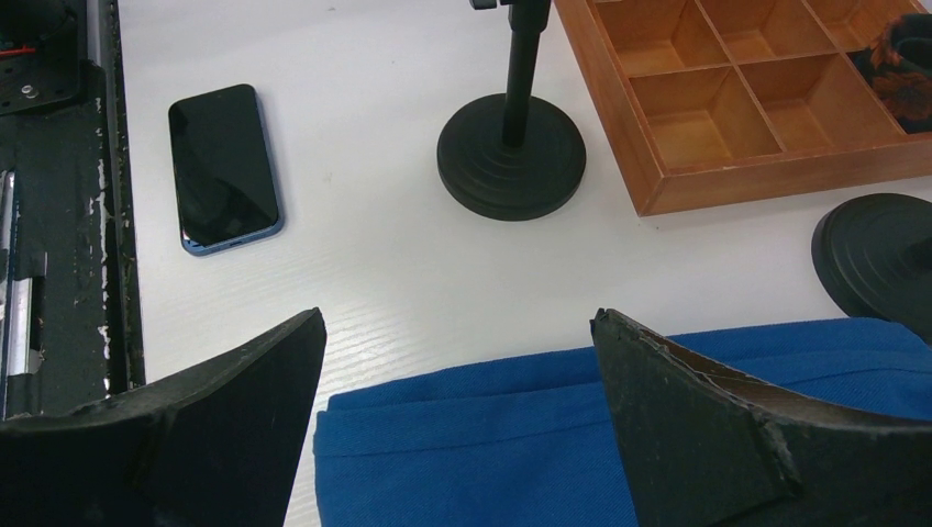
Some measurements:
Is the tool tip closer to the wooden tray seen at (745, 118) or the black phone stand seen at (509, 147)?
A) the black phone stand B) the wooden tray
A

